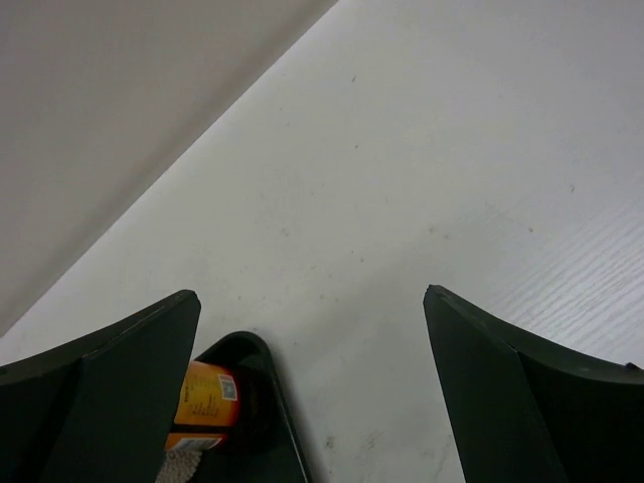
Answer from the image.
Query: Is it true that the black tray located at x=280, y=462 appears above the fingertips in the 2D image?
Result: no
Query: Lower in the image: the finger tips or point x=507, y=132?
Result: the finger tips
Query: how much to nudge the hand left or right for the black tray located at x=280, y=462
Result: 2.7 centimetres left
